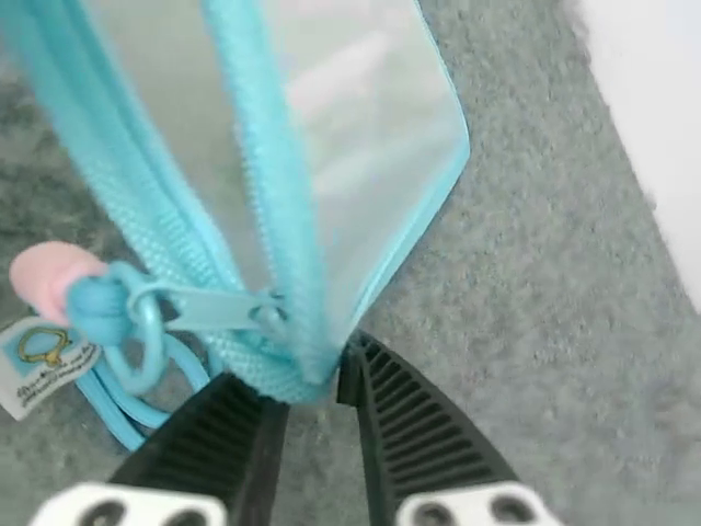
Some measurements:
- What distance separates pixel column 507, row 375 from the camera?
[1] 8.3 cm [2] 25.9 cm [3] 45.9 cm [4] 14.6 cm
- 2
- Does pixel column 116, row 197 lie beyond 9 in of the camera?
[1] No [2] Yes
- 1
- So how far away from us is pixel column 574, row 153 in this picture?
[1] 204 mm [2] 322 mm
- 2
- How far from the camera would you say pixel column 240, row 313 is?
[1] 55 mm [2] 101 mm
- 2
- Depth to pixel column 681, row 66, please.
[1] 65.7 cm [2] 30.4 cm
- 2
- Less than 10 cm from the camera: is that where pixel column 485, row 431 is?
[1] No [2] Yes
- 1
